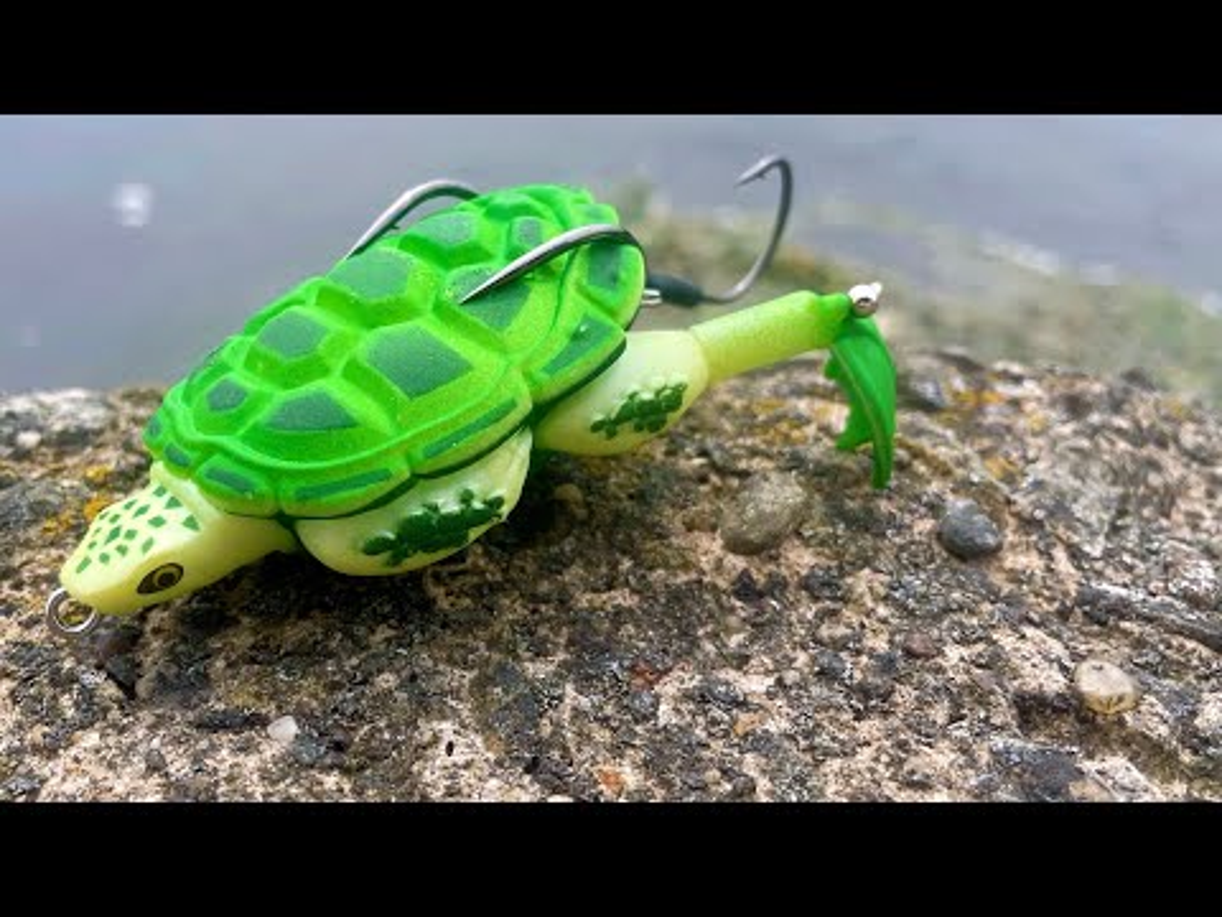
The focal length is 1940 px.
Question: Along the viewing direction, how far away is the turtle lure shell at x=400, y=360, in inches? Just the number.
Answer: 7.8

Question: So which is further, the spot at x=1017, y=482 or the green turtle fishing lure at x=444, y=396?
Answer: spot at x=1017, y=482

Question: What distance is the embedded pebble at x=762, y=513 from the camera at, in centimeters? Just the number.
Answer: 22.1

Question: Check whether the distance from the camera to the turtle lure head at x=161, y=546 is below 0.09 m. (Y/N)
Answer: N

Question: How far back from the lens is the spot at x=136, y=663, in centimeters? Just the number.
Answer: 20.4

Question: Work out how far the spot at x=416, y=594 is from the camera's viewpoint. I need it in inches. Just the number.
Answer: 8.3

